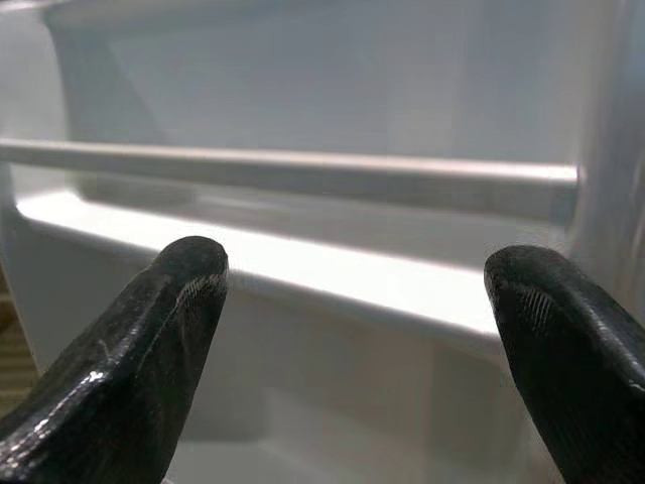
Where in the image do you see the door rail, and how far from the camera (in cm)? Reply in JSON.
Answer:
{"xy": [303, 171], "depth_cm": 14.9}

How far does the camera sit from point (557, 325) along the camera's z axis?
0.231ft

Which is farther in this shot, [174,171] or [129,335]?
[174,171]

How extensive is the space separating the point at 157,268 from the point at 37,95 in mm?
290

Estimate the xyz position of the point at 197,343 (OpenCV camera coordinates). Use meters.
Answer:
(-0.024, 0.021, 0.080)

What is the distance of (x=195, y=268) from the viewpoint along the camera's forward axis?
0.265ft

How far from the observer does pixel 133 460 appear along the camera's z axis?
0.061 m

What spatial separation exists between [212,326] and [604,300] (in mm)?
77

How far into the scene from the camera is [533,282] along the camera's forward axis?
0.261ft

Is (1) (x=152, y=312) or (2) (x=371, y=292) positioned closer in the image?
(1) (x=152, y=312)

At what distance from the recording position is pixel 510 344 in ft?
0.289

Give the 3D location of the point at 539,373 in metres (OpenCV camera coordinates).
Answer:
(0.042, 0.025, 0.076)

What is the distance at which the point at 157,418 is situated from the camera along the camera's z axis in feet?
0.213

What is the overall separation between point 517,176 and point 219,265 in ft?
0.269

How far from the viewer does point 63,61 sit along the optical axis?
0.295m

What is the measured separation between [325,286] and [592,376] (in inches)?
4.13

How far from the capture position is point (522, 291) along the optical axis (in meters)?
0.082

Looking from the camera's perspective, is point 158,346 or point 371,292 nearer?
point 158,346
